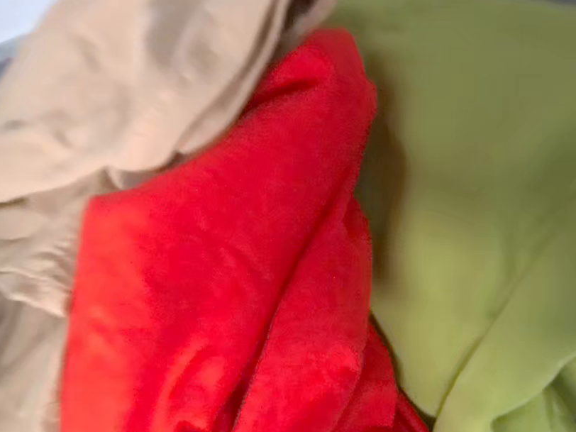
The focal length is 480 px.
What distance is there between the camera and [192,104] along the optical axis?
5.40 inches

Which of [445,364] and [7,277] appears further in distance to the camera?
[7,277]

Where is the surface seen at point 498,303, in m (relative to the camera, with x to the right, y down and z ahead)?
(0.059, 0.024, 0.139)

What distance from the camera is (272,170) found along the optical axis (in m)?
0.138

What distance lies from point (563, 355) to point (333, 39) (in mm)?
108

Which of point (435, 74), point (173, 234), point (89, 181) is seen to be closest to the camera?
point (173, 234)

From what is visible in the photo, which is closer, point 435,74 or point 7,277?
point 435,74

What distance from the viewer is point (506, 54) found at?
6.00 inches

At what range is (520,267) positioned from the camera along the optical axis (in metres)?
0.136

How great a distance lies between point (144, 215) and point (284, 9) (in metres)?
0.069

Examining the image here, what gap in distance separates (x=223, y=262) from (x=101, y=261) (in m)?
0.038

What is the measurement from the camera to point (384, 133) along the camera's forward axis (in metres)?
0.164

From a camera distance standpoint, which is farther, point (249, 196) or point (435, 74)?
point (435, 74)

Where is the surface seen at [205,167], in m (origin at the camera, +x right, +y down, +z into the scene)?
(-0.025, -0.013, 0.137)

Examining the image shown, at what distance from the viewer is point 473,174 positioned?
0.145m

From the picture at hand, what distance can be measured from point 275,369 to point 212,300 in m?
0.026

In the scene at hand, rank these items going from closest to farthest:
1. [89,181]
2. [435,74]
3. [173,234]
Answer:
[173,234], [435,74], [89,181]

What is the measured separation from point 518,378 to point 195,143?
0.370 feet

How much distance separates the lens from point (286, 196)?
139 mm

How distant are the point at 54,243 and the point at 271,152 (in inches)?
4.31

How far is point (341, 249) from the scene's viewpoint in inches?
5.80

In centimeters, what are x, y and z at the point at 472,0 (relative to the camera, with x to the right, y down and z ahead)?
(6.5, -7.2, 17.5)

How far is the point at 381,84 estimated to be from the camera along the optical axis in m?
0.169
